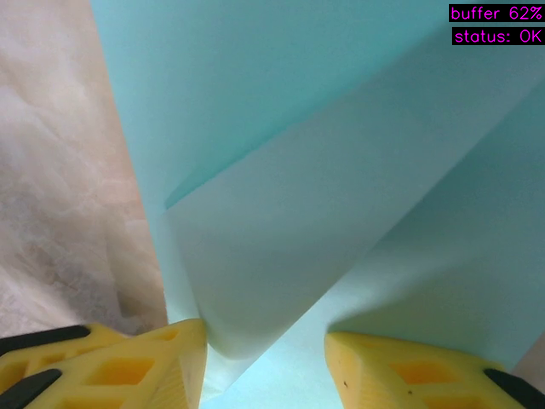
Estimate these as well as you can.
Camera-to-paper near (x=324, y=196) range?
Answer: 63 mm.
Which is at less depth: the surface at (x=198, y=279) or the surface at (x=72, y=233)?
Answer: The surface at (x=198, y=279).
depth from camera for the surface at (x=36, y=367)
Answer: 102 mm.
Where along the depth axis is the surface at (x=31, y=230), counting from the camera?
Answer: 133 mm.
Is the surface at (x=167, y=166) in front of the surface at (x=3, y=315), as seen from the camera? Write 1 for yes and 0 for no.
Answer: 1
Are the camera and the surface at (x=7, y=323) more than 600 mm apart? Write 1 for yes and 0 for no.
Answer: 0
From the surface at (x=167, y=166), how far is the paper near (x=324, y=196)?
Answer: 37 mm.
